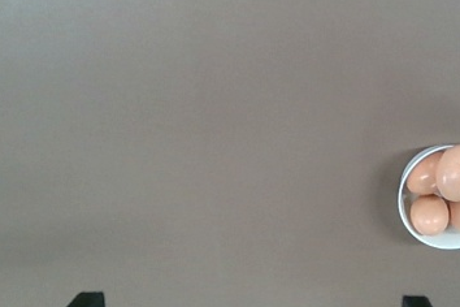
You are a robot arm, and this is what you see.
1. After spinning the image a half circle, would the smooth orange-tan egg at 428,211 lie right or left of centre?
Left.
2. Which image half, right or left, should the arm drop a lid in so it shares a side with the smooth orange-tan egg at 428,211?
Right.
